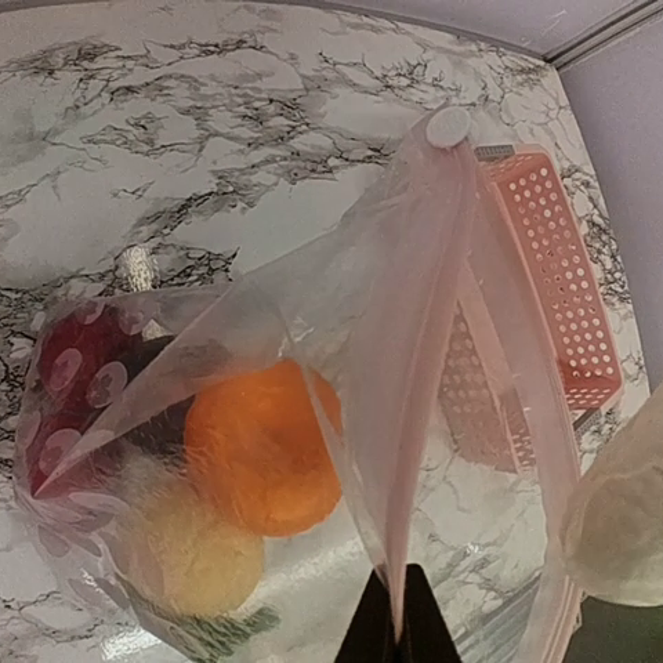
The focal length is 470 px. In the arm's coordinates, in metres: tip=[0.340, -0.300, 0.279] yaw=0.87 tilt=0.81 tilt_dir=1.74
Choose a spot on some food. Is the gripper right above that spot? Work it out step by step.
Food: at (257, 459)
Going straight down, the gripper lands at: (251, 499)
Offset right in the picture ≈ 0.003 m
Offset up in the picture ≈ 0.018 m
Picture right, in the arm's axes = (cos(yaw), sin(yaw)) = (cos(0.87), sin(0.87)) = (0.645, 0.764)
Picture up, in the arm's axes = (-sin(yaw), cos(yaw)) = (-0.764, 0.645)
Move = offset right · picture right + offset up · picture up = 0.003 · (0.645, 0.764) + 0.018 · (-0.764, 0.645) = (-0.012, 0.014) m
New position = tip + move = (0.340, -0.300) + (-0.012, 0.014) = (0.328, -0.286) m
Distance to move = √((-0.012)² + 0.014²) = 0.018 m
Lined up (within 0.02 m)? 0.018 < 0.02, so yes
